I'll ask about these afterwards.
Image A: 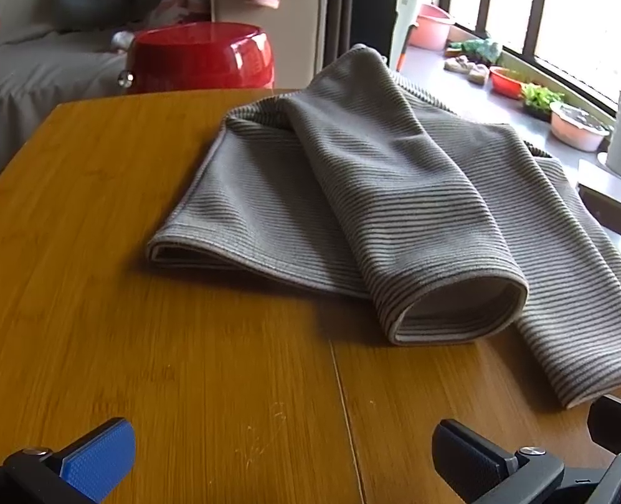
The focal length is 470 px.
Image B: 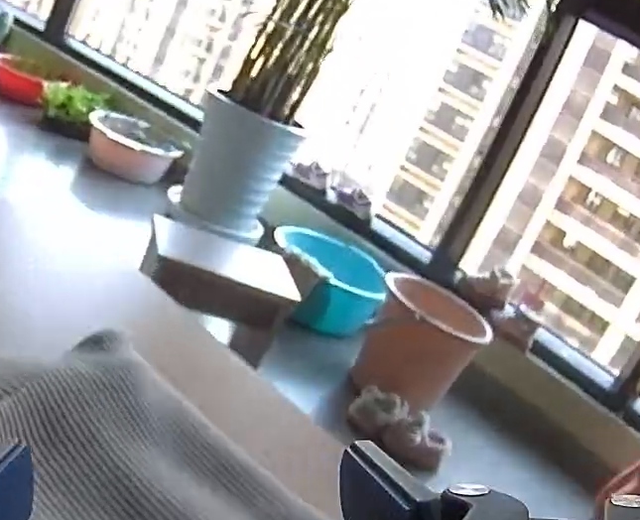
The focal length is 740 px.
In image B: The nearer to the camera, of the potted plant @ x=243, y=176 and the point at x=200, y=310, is the point at x=200, y=310.
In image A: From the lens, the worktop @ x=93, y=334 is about 225mm away.
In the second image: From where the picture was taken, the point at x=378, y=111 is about 2335mm away.
